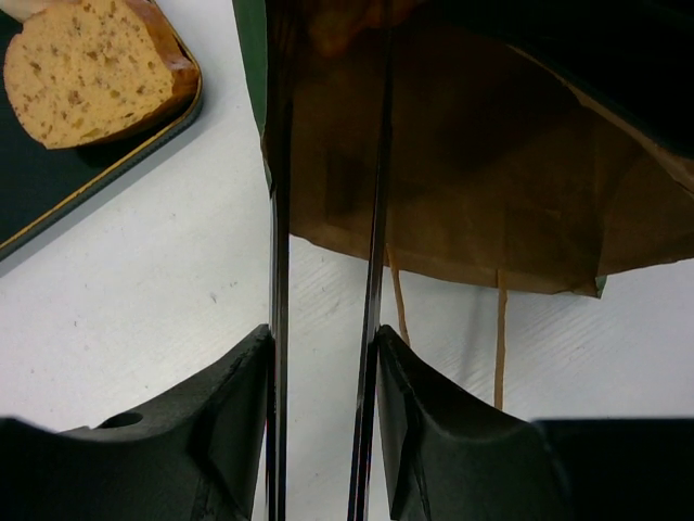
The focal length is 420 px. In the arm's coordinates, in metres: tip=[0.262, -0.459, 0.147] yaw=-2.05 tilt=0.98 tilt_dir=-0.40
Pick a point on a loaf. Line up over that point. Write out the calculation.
Loaf: pixel (98, 70)
Where the gripper would land: (360, 328)
Offset right in the picture: about -0.162 m
Offset up in the picture: about 0.160 m
Picture right, in the arm's axes = (cos(yaw), sin(yaw)) = (cos(-2.05), sin(-2.05)) = (-0.461, -0.887)
Picture up, in the arm's axes = (-sin(yaw), cos(yaw)) = (0.887, -0.461)
Move = offset right * picture right + offset up * picture up = -0.162 * (-0.461, -0.887) + 0.160 * (0.887, -0.461) = (0.217, 0.070) m
New position = tip + move = (0.262, -0.459) + (0.217, 0.070) = (0.479, -0.389) m
Length of the move = sqrt(0.217^2 + 0.070^2) = 0.228 m
Lined up already (within 0.02 m)? 0.228 >= 0.02, so no
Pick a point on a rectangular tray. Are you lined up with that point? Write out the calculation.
Rectangular tray: pixel (45, 183)
Where the gripper would land: (360, 328)
Offset right in the picture: about -0.222 m
Offset up in the picture: about 0.099 m
Picture right, in the arm's axes = (cos(yaw), sin(yaw)) = (cos(-2.05), sin(-2.05)) = (-0.461, -0.887)
Picture up, in the arm's axes = (-sin(yaw), cos(yaw)) = (0.887, -0.461)
Move = offset right * picture right + offset up * picture up = -0.222 * (-0.461, -0.887) + 0.099 * (0.887, -0.461) = (0.190, 0.151) m
New position = tip + move = (0.262, -0.459) + (0.190, 0.151) = (0.452, -0.308) m
Length of the move = sqrt(0.190^2 + 0.151^2) = 0.243 m
Lined up (within 0.02 m)? 0.243 >= 0.02, so no
